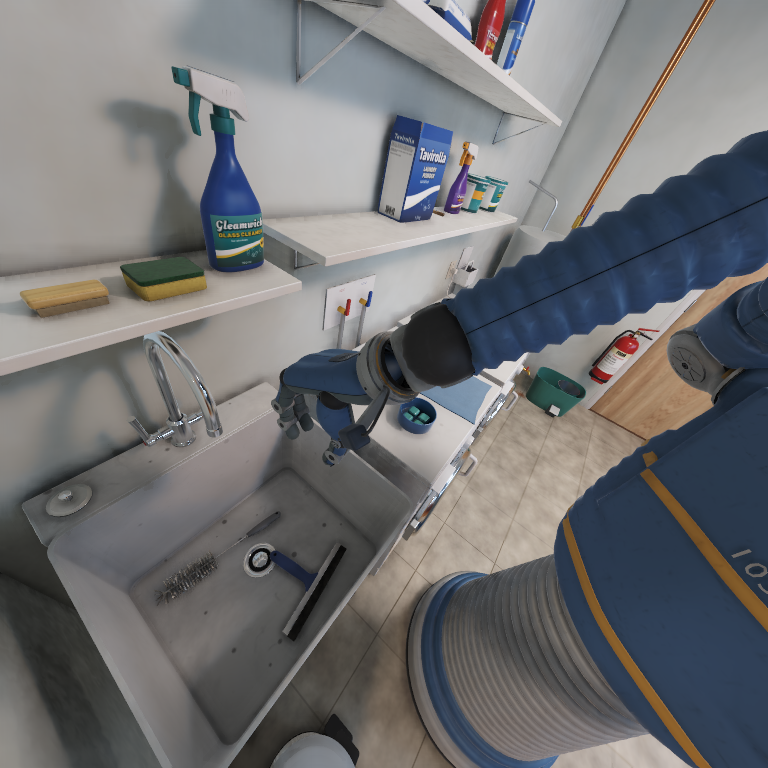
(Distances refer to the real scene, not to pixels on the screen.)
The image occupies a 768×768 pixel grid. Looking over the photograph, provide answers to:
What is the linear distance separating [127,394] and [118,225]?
0.347 meters

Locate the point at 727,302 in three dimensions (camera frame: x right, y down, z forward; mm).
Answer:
(508, -121, 442)

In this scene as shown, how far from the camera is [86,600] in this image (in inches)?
20.51

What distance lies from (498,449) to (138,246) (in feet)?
7.054

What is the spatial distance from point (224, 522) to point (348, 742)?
2.155ft

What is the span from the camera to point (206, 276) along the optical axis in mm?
537

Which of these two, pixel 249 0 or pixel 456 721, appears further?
pixel 456 721

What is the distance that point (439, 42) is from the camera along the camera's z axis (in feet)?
1.835

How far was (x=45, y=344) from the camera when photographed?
1.142 ft

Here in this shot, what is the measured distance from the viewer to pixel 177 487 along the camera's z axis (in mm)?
728

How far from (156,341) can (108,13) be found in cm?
41.2

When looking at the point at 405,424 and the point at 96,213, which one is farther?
the point at 405,424

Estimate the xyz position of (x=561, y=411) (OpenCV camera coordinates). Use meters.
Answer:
(1.488, 0.231, 2.502)

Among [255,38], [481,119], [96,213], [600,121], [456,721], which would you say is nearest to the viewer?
[96,213]

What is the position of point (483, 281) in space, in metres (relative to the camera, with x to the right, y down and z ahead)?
(0.086, -0.089, 0.258)

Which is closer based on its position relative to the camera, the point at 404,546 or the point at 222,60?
the point at 222,60

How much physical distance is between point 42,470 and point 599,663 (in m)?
1.131

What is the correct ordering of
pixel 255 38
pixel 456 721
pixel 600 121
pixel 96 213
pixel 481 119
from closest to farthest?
pixel 96 213 < pixel 255 38 < pixel 456 721 < pixel 481 119 < pixel 600 121

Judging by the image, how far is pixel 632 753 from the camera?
112.7cm

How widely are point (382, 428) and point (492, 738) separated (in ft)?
3.093

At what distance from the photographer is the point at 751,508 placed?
0.407m

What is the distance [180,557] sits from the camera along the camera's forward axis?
82.6cm

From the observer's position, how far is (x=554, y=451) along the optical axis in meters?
2.231
